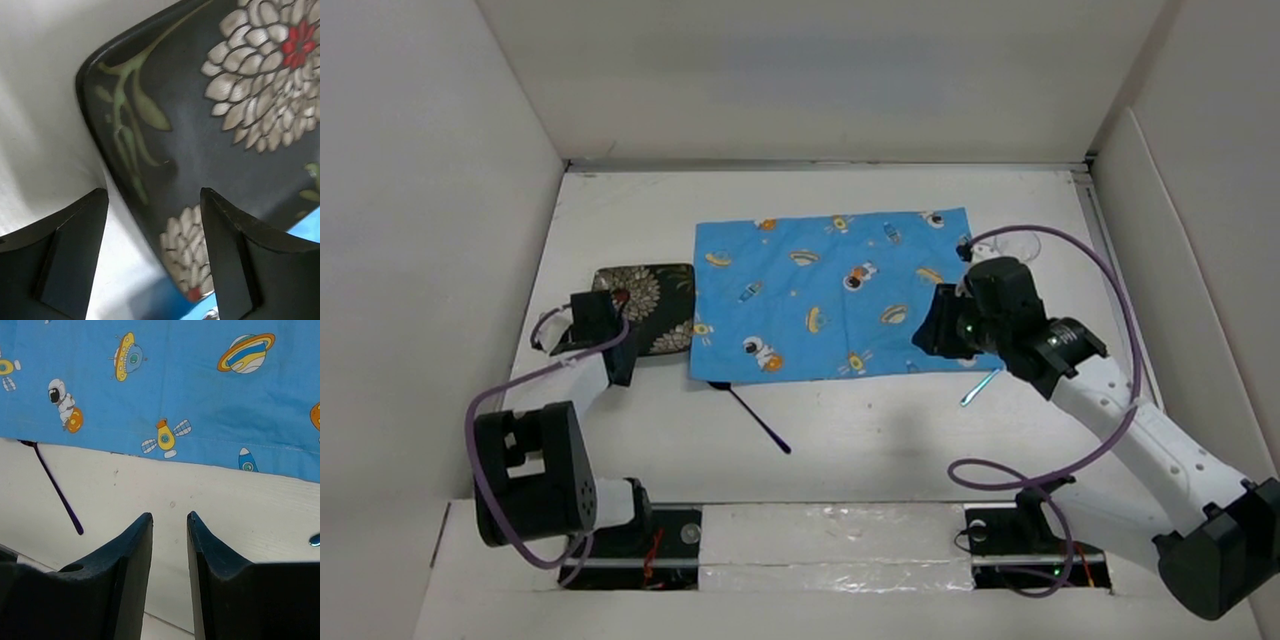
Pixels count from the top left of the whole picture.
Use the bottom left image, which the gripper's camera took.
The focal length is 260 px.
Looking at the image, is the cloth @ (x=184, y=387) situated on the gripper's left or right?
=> right
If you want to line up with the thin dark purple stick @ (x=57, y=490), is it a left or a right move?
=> left
